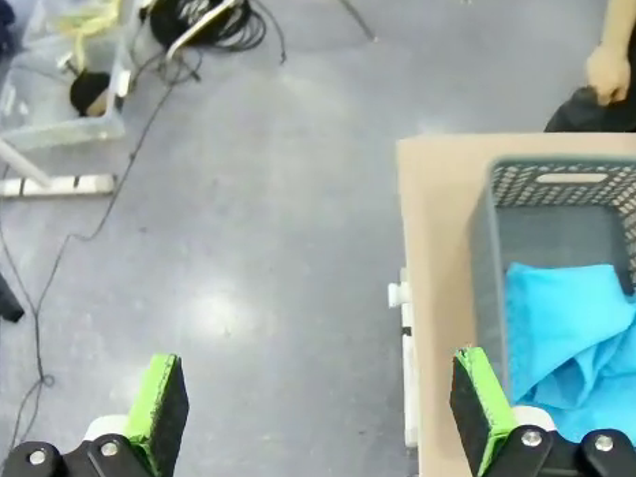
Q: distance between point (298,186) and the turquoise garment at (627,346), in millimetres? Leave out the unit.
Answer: 1177
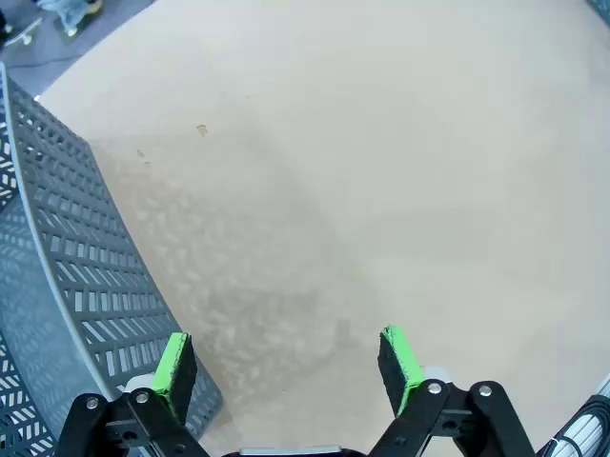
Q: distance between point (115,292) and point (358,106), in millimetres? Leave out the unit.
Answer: 225
